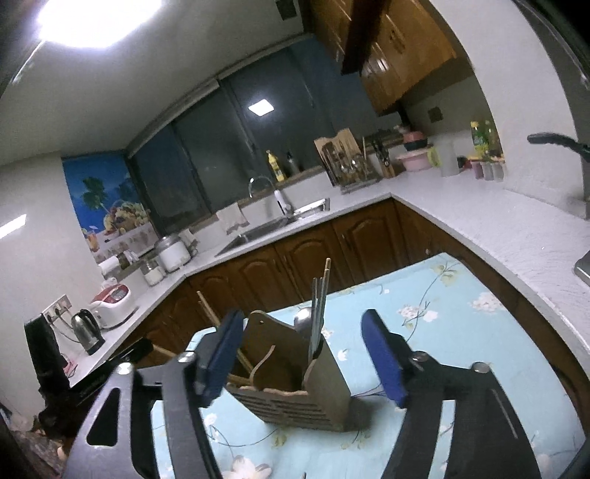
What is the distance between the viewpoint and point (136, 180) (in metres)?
1.939

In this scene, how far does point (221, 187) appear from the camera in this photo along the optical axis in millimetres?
1932

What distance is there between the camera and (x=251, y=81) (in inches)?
61.17

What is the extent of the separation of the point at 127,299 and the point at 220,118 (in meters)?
1.666

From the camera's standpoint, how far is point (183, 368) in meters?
0.070

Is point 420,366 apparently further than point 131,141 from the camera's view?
No

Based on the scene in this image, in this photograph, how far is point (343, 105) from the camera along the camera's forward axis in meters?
1.542

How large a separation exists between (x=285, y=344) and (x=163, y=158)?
7.857 ft

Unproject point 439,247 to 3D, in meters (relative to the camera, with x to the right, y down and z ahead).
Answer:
(0.459, -0.018, 0.644)

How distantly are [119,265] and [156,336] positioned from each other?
842 mm

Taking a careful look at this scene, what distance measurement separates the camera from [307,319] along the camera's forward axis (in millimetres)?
255

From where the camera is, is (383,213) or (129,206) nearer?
(383,213)

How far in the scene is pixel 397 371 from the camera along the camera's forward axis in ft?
0.231

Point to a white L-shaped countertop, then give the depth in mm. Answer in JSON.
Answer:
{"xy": [479, 206], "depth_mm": 503}

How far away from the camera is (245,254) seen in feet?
4.386

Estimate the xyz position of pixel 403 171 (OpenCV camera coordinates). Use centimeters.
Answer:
(75.2, -58.8, 143.6)

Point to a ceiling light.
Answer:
[96,18]

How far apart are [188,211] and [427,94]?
7.347 ft

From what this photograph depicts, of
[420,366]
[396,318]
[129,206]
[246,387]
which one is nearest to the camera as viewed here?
[420,366]
